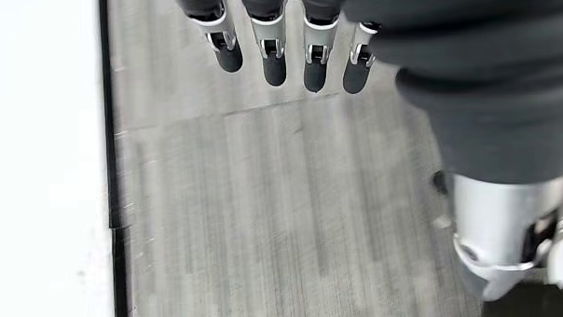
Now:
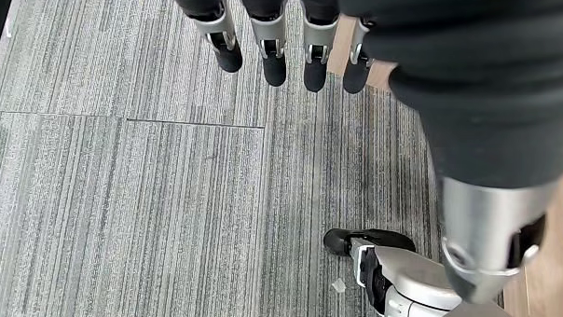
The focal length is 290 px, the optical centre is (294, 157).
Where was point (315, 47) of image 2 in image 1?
on the gripper
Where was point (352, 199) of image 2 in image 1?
hidden
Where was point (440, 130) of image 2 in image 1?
on the gripper
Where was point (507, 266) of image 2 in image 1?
on the gripper
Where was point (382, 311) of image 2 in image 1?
hidden
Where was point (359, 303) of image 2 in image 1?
hidden
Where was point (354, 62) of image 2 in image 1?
on the gripper
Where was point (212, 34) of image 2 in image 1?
on the gripper
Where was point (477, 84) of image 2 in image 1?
on the gripper
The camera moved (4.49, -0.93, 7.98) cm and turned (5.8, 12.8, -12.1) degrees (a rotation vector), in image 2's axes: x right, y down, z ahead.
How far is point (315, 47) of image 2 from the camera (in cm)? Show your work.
Match in image 1: it moves with the camera, so can't triangulate
Estimated depth: about 15.9 cm
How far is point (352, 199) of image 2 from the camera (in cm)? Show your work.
Match in image 1: hidden, so can't triangulate
Estimated depth: about 65.3 cm
